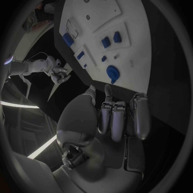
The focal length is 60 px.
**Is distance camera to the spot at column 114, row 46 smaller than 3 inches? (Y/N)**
N.

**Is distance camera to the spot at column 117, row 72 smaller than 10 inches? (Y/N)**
Y.

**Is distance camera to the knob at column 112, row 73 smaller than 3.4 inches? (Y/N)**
N.

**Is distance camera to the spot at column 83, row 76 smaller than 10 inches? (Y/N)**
N.

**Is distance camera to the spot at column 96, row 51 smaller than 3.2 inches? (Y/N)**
N.

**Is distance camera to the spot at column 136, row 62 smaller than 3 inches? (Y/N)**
N.

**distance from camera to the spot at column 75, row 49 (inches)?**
In this image, the depth of the spot at column 75, row 49 is roughly 10.6 inches.

